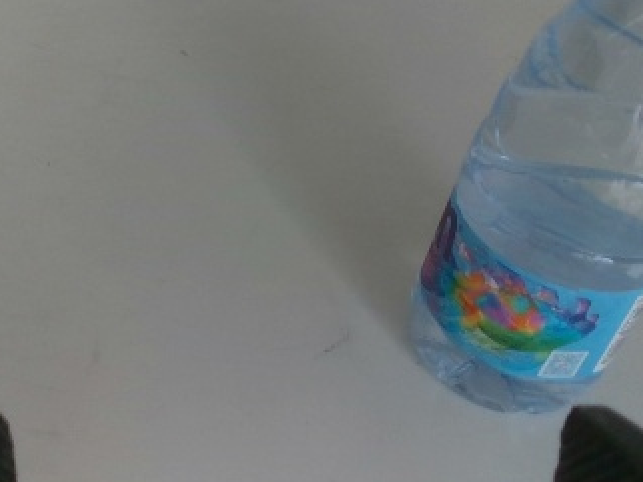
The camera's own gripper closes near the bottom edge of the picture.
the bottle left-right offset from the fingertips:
84 millimeters right
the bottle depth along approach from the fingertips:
122 millimeters
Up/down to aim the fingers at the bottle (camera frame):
up
